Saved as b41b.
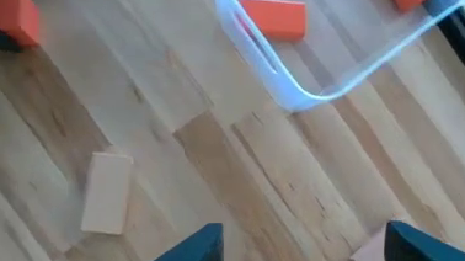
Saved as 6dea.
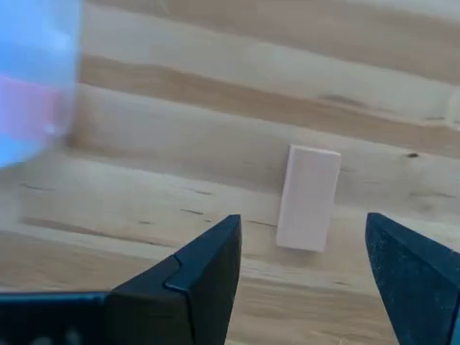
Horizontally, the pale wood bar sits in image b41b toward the left.
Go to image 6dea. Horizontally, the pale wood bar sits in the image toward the right.
